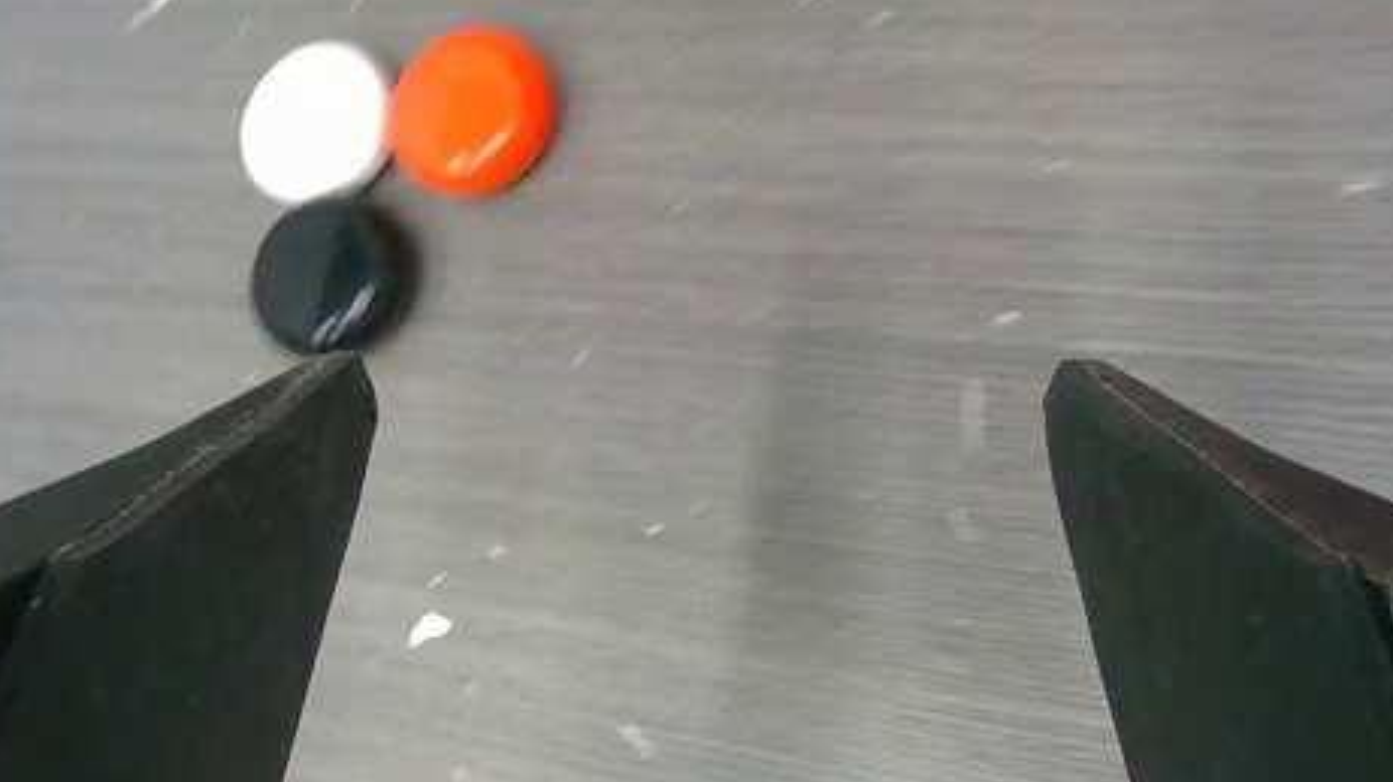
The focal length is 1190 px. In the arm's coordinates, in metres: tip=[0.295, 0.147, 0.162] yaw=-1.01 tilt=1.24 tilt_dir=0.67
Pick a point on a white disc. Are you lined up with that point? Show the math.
White disc: pixel (318, 107)
Where the gripper would land, going straight down: (902, 521)
Error right in the image: about -0.165 m
Error up in the image: about 0.125 m
Image right, in the arm's axes = (cos(yaw), sin(yaw)) = (cos(-1.01), sin(-1.01)) = (0.532, -0.847)
Image up, in the arm's axes = (-sin(yaw), cos(yaw)) = (0.847, 0.532)
Move = error right * image right + error up * image up = -0.165 * (0.532, -0.847) + 0.125 * (0.847, 0.532) = (0.018, 0.206) m
Target = tip + move = (0.295, 0.147) + (0.018, 0.206) = (0.313, 0.353) m
Distance to move = sqrt(0.018^2 + 0.206^2) = 0.207 m
Lined up (within 0.02 m)? 0.207 >= 0.02, so no
